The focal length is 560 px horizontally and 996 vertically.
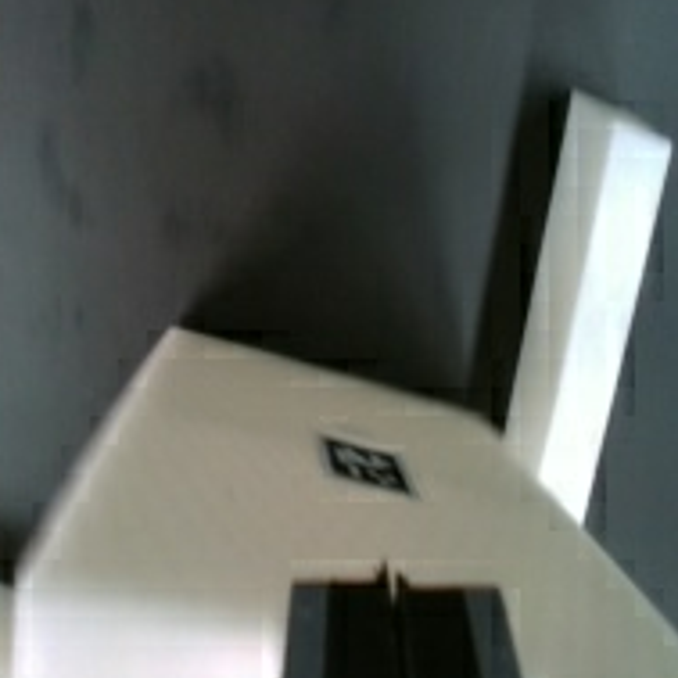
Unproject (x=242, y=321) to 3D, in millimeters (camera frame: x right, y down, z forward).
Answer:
(-36, -4, 210)

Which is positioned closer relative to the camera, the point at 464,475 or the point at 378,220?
the point at 464,475

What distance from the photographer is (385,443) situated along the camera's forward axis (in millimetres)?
107

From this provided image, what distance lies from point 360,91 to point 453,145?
1.39 inches

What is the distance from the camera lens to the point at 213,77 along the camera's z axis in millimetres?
191

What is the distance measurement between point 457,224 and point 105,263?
0.13 metres

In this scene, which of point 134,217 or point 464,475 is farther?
point 134,217

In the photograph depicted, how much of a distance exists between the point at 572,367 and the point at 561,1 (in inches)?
2.78

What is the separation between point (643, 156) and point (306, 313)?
0.12 m

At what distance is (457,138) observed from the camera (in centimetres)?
20.0

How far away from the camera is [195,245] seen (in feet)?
0.67

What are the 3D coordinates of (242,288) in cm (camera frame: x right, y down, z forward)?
(-3.5, -1.0, 20.8)

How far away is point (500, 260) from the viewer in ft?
0.69

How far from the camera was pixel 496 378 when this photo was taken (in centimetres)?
22.2

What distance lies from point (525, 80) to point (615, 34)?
32 mm

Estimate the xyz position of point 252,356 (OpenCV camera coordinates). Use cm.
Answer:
(-3.1, 0.4, 20.8)

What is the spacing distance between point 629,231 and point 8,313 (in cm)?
21.2

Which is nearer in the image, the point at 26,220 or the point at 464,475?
the point at 464,475

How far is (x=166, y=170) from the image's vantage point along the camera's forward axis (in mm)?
197

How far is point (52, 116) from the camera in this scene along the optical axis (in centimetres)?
19.1

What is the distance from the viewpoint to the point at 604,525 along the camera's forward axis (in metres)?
0.24
